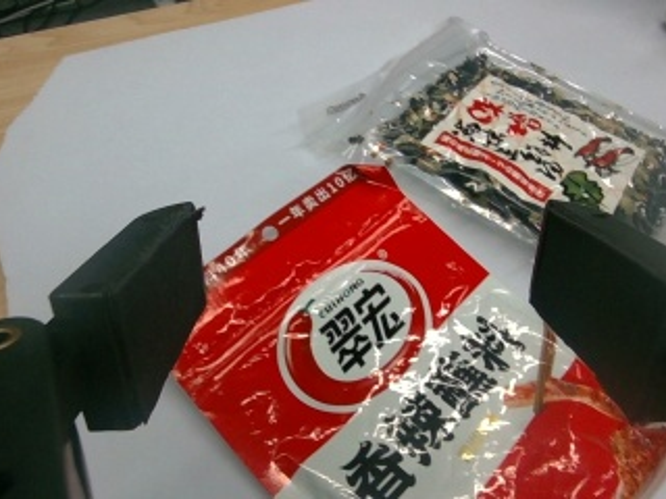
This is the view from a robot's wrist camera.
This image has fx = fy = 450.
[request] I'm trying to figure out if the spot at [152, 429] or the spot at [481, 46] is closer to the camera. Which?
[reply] The spot at [152, 429].
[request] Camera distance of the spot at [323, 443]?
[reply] 19.2 cm.
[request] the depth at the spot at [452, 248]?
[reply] 25.3 cm.
